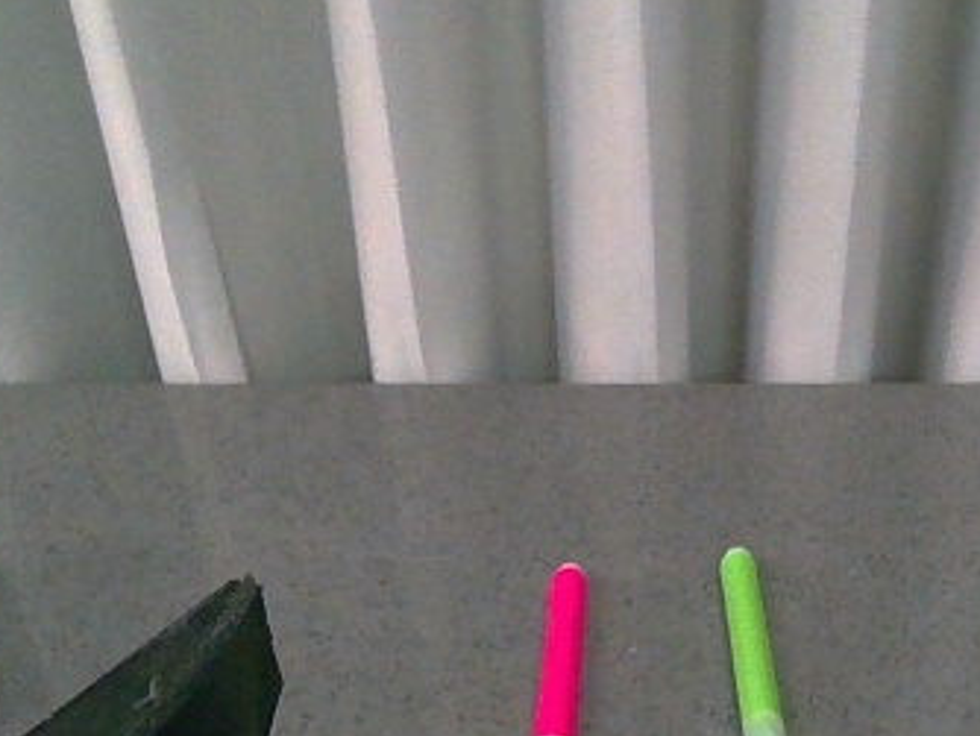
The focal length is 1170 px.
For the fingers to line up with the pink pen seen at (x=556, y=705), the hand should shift 4.0 cm to the left.
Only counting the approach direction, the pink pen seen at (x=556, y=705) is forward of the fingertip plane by 23.7 cm.
